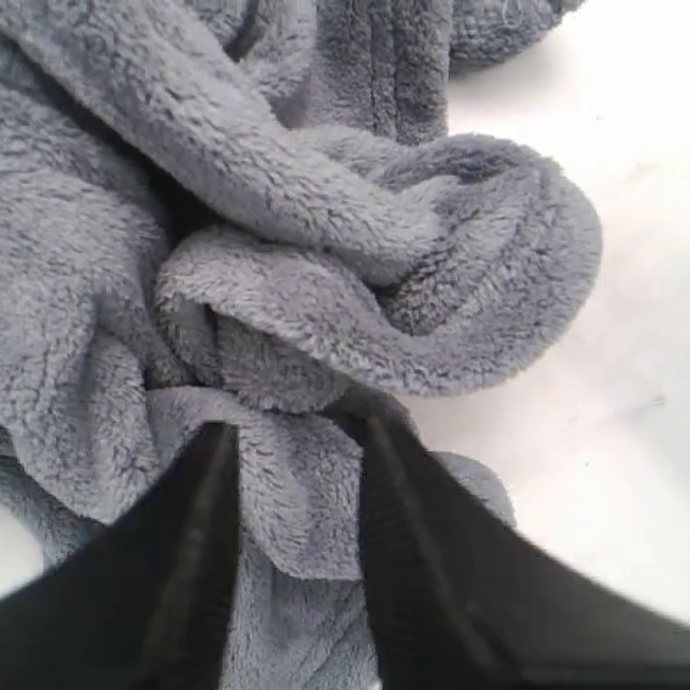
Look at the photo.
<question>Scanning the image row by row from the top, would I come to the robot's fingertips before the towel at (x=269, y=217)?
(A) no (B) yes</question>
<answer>(A)</answer>
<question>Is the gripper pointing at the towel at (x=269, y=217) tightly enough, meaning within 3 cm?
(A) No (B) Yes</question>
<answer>(A)</answer>
